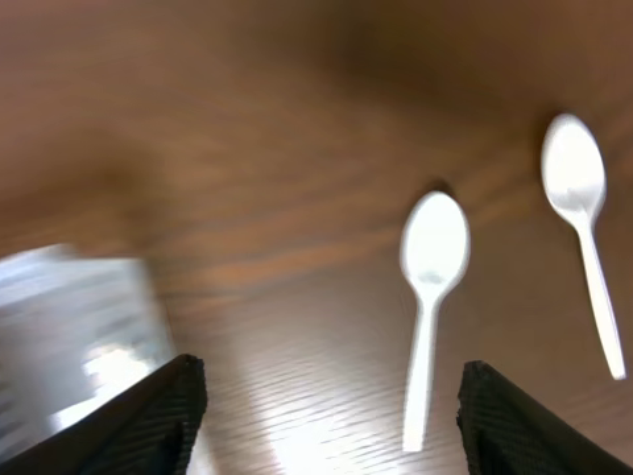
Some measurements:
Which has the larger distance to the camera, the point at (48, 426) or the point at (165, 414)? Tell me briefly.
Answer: The point at (48, 426), it's more distant.
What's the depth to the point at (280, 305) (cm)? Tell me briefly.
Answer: Depth: 28.2cm.
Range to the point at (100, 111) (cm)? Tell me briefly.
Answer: The point at (100, 111) sits about 28.5cm away.
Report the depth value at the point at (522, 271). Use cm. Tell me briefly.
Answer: Approximately 27.2cm.
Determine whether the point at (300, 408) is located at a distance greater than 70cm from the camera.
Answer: nope
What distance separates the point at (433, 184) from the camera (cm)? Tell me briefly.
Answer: Looks like 27.4cm.
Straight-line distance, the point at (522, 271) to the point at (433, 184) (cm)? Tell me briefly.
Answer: About 8.1cm, straight-line.
